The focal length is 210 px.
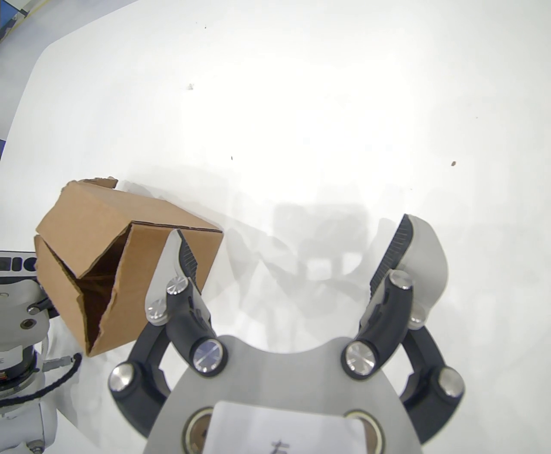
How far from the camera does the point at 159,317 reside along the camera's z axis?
0.240ft

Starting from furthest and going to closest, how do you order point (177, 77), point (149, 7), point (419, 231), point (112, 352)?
1. point (149, 7)
2. point (177, 77)
3. point (112, 352)
4. point (419, 231)

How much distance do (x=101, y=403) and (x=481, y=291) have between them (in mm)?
354

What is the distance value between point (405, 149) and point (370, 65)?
7.8cm

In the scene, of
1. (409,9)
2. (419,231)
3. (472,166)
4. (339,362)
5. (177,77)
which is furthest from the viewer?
(177,77)

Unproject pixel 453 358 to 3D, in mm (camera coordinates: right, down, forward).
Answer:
(105, 83, 120)

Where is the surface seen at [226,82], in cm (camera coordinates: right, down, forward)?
(-5.4, -14.2, 20.7)

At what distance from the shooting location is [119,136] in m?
0.25

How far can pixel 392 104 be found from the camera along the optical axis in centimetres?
15.2

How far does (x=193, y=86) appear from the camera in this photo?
22.0cm

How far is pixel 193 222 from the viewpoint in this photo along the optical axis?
0.517 feet

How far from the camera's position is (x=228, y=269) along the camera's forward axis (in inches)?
6.83

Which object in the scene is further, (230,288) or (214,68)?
(214,68)

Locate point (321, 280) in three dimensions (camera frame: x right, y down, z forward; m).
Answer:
(0.030, 0.043, 0.150)

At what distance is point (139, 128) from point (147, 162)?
2.04 inches

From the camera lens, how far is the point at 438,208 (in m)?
0.13

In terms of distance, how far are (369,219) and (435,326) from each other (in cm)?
7.6

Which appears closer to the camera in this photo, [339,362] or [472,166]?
[339,362]

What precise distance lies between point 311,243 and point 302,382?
10.8 centimetres

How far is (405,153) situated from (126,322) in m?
0.21

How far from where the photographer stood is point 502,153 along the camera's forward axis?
12.7 cm

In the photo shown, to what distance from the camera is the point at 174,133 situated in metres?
0.22
